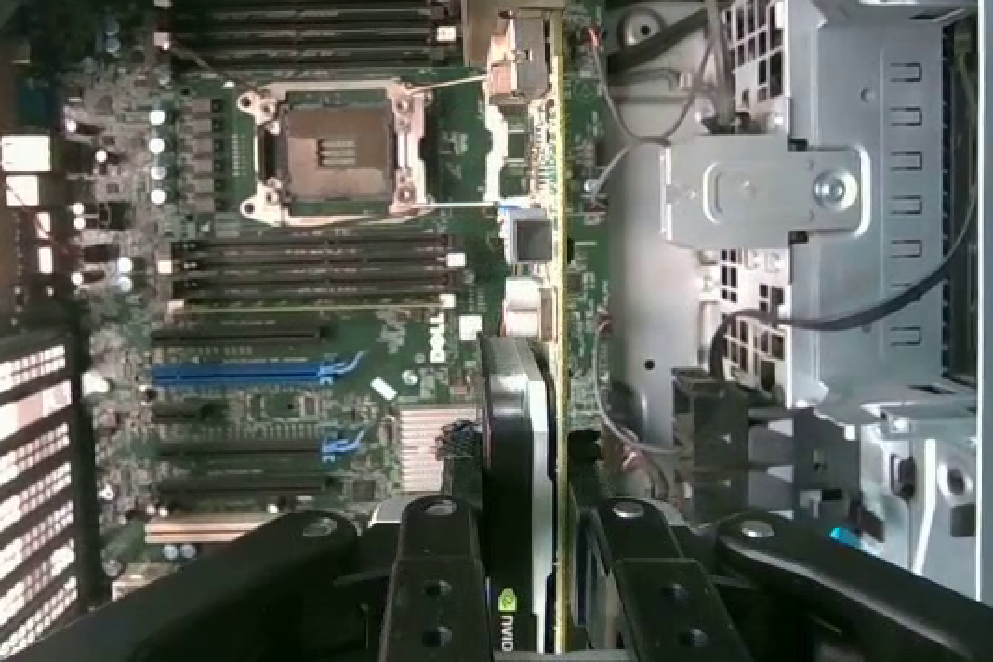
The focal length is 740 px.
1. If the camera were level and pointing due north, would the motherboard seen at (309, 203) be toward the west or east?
West
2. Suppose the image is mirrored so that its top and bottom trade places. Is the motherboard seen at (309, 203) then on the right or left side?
Left
